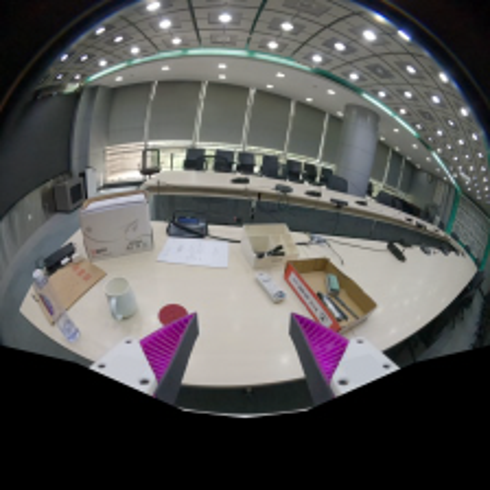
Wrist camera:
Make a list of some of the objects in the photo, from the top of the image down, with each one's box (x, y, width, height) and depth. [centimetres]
- black office chair: [184, 149, 24, 22]; 424.4 cm
- black office chair: [212, 149, 22, 24]; 461.3 cm
- black office chair: [236, 151, 20, 24]; 502.2 cm
- black office chair: [260, 155, 20, 24]; 501.4 cm
- black office chair: [287, 160, 15, 22]; 533.6 cm
- black office chair: [302, 164, 15, 20]; 565.3 cm
- black office chair: [319, 166, 13, 20]; 578.4 cm
- black office chair: [326, 175, 22, 17]; 339.5 cm
- white cardboard box: [81, 190, 72, 70]; 61.0 cm
- black office chair: [376, 190, 18, 18]; 339.3 cm
- beige open box: [241, 223, 59, 46]; 83.2 cm
- white paper sheet: [158, 236, 70, 31]; 82.5 cm
- beige open box: [284, 258, 92, 74]; 80.2 cm
- white remote control: [256, 271, 31, 31]; 67.7 cm
- teal small box: [326, 273, 13, 20]; 70.4 cm
- white mug: [105, 278, 33, 44]; 41.1 cm
- red round coaster: [158, 304, 30, 22]; 50.7 cm

